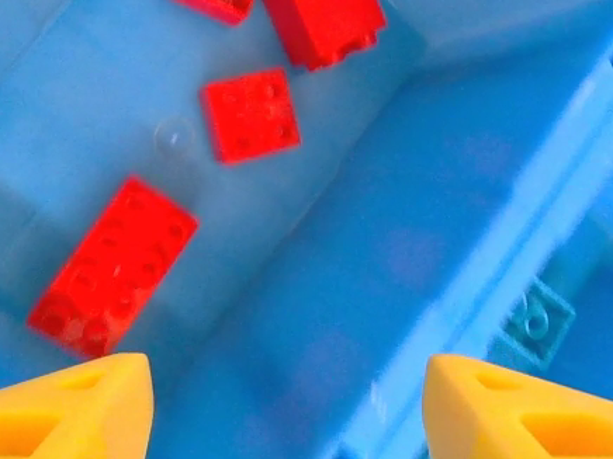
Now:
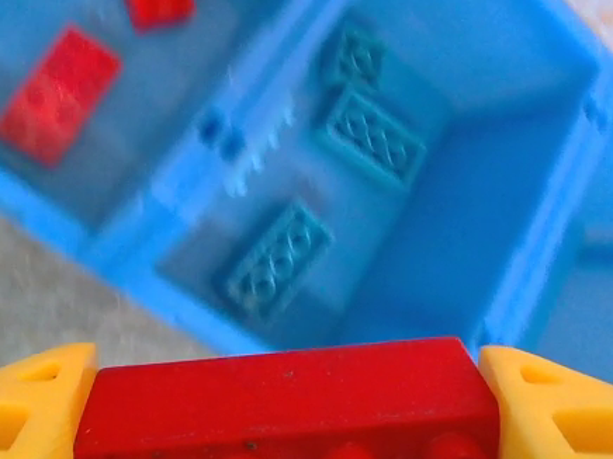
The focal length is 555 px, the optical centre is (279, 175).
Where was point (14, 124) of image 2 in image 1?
[53, 315]
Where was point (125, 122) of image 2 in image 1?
[197, 284]
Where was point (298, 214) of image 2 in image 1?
hidden
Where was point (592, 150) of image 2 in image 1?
out of view
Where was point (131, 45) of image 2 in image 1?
[211, 180]
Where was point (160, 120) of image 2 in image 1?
[242, 279]
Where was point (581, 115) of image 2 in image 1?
out of view
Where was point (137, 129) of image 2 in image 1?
[211, 293]
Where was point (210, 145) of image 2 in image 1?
out of view
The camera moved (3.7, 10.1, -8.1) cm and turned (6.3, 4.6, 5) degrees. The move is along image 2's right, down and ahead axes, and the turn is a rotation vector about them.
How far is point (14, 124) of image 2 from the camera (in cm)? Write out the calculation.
Match in image 1: (53, 315)
Lens distortion: small
Without the rotation = (53, 315) rotated by (-6.3, -4.6, -5) degrees = (6, 412)
Parallax in y = 412 - 124 = 288 px
Pixels from centre = 412 - 175 = 237 px
Depth = (focal length * move down - pixels from centre * move ahead) / parallax = (555 * 10.1 - 237 * (-8.1)) / 288 = (5605.5 - (-1919.7)) / 288 = 7525.2 / 288 = 26.1 cm
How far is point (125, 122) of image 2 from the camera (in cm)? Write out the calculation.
Match in image 1: (197, 284)
Lens distortion: small
Without the rotation = (197, 284) rotated by (-6.3, -4.6, -5) degrees = (161, 360)
Parallax in y = 360 - 122 = 238 px
Pixels from centre = 360 - 175 = 185 px
Depth = (focal length * move down - pixels from centre * move ahead) / parallax = (555 * 10.1 - 185 * (-8.1)) / 238 = (5605.5 - (-1498.5)) / 238 = 7104 / 238 = 29.8 cm
